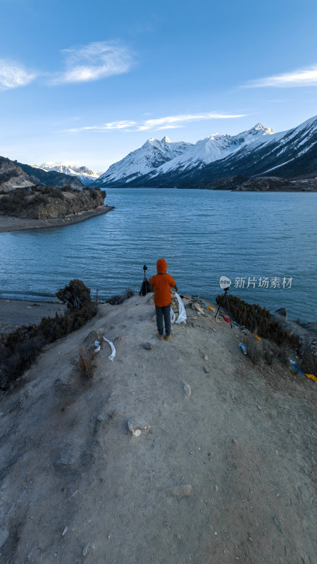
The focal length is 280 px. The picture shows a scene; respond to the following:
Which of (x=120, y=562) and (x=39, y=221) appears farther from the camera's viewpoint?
(x=39, y=221)

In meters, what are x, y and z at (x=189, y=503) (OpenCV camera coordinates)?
(0.49, 3.42, 4.31)

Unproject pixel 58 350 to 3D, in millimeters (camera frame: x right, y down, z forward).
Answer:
(-3375, 2325, 9422)

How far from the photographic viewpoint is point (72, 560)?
3.71 meters

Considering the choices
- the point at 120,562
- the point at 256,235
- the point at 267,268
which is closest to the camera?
the point at 120,562

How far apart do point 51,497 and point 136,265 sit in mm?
21764

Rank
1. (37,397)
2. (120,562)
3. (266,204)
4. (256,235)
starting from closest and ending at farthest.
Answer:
1. (120,562)
2. (37,397)
3. (256,235)
4. (266,204)

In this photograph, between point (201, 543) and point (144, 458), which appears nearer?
point (201, 543)

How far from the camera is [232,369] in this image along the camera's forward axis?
7590 mm

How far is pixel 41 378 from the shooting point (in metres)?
7.79

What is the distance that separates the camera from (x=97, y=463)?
4809 mm

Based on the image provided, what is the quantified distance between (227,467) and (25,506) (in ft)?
11.1

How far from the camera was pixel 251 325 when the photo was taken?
422 inches

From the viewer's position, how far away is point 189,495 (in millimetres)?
4398

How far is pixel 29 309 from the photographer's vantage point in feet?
52.9

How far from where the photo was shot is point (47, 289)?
20.4 m

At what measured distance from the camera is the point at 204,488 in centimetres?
454

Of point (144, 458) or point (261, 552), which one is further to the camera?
point (144, 458)

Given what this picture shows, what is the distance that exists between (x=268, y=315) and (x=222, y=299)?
200 centimetres

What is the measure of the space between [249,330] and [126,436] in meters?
6.66

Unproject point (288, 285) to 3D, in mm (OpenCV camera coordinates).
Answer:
(8954, 267, 19172)

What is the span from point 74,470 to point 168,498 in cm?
167

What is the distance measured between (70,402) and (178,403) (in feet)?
8.00
